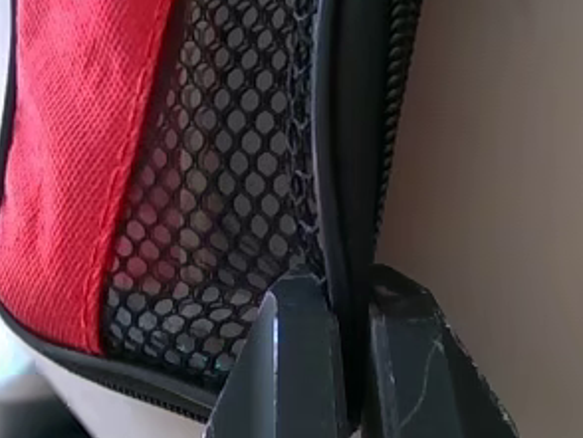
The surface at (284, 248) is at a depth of 5.2 in.
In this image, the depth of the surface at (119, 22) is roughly 5.8 in.
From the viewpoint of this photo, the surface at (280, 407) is 3.6 in away.
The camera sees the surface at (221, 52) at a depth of 5.4 in.
